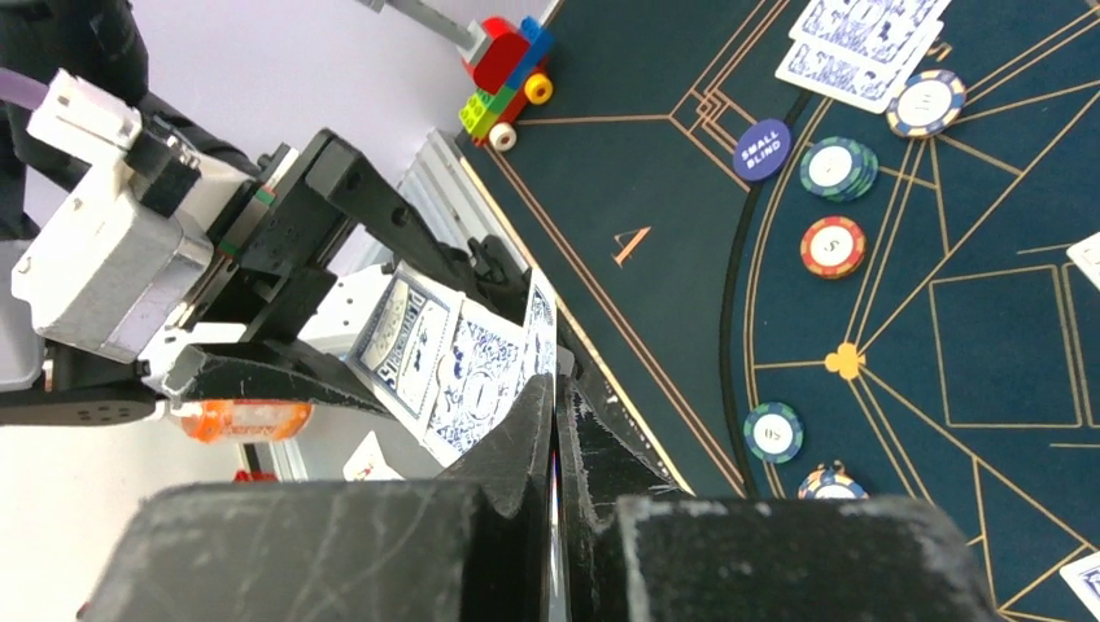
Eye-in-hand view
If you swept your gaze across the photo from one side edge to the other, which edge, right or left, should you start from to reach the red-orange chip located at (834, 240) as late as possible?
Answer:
left
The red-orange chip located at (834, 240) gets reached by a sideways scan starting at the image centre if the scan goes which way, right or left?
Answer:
right
